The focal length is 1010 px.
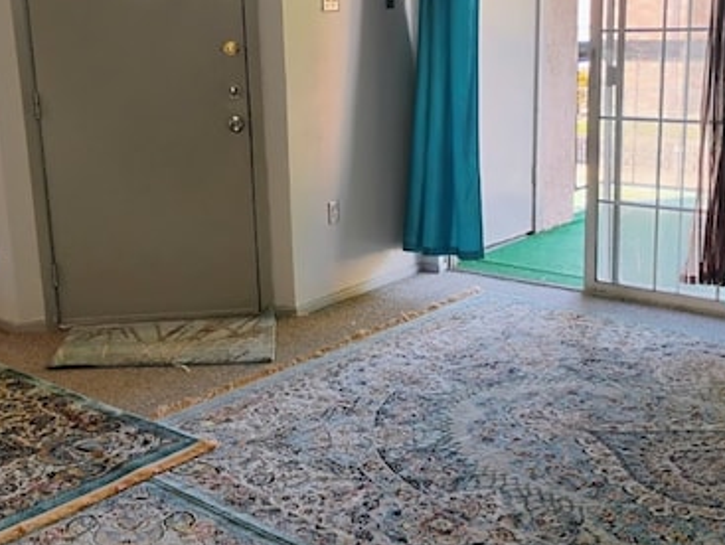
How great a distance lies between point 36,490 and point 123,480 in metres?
0.26

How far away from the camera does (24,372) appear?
3961mm

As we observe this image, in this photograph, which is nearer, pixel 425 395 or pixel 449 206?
pixel 425 395

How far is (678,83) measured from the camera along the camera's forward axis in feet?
14.3

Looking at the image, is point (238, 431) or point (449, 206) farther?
point (449, 206)

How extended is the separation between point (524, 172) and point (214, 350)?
7.81 ft

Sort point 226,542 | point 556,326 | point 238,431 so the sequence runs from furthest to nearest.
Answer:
point 556,326 → point 238,431 → point 226,542

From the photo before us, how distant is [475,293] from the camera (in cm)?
491

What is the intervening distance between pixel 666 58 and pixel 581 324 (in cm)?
118

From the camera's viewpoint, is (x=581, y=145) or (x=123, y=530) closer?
(x=123, y=530)

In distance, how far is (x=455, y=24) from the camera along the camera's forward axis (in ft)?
15.5

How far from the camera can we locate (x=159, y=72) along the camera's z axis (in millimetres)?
4301

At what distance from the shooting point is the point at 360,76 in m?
4.77

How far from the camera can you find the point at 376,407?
3.55 m

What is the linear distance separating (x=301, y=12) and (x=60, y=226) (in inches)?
55.8

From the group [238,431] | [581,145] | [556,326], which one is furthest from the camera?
[581,145]

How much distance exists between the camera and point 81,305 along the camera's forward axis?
451cm

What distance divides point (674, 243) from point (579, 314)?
520 millimetres

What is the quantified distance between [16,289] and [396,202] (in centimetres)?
189

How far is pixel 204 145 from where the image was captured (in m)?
4.40

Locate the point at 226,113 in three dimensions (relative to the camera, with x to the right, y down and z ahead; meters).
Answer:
(-0.60, -0.69, 4.38)

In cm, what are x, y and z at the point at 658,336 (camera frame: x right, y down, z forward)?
(119, 26, 422)

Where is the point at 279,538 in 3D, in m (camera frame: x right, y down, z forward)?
(-0.22, 0.71, 2.70)
